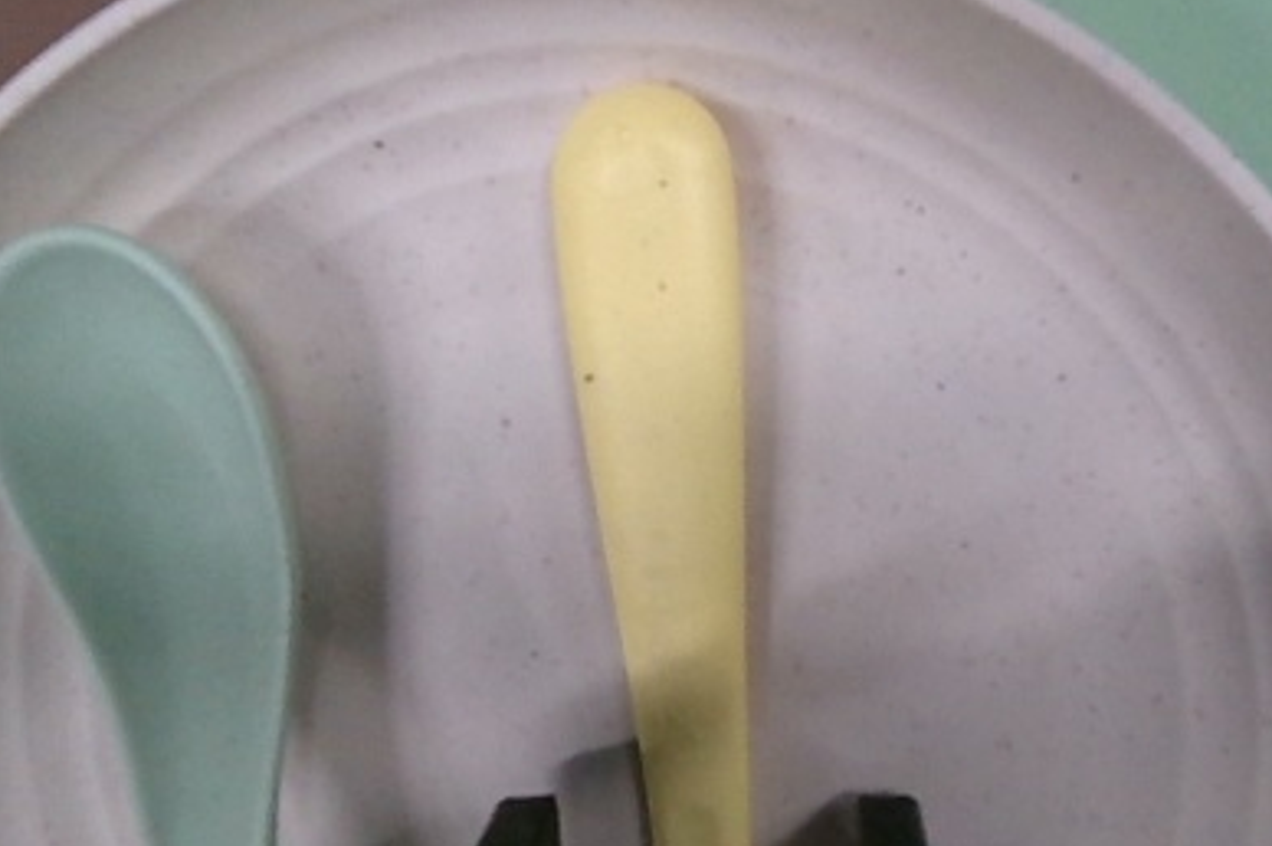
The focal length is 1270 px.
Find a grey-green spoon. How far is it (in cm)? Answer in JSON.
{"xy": [122, 427], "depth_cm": 14.9}
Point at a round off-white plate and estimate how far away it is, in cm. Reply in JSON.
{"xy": [1116, 588], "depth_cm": 15.4}
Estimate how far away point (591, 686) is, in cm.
16.1
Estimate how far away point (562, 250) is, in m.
0.14
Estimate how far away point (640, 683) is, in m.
0.15
